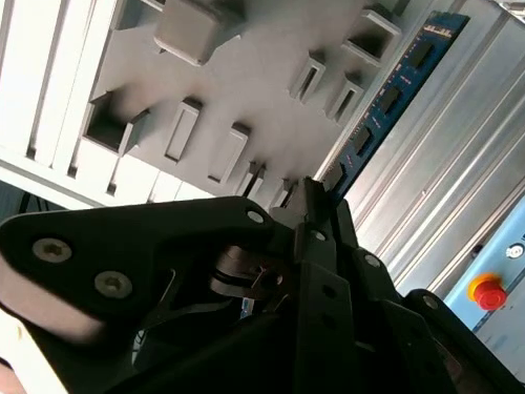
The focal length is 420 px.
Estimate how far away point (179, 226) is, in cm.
9.9
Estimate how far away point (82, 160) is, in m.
0.402
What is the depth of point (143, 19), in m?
0.331
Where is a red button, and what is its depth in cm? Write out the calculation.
Pixel: (488, 294)
Endpoints: (481, 282), (498, 308)
Span in the image = √((498 - 481)² + (308 - 282)²) = 31 px
Actual span ≈ 3.0 cm
Depth = focal length × actual span / span in the image = 420 × 3.0 / 31 = 40.6 cm
